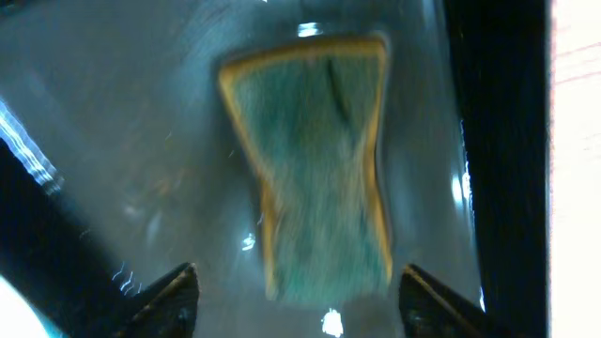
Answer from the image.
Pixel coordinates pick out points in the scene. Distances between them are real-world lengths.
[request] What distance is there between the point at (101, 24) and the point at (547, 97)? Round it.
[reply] Roughly 17 centimeters.
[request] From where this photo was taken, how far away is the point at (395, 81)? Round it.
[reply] Roughly 11 centimeters.
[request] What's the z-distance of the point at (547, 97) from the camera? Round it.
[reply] Roughly 12 centimeters.
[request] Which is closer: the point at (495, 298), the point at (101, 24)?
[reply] The point at (101, 24).
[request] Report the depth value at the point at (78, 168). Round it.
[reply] Roughly 13 centimeters.
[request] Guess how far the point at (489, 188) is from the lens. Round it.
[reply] Roughly 12 centimeters.
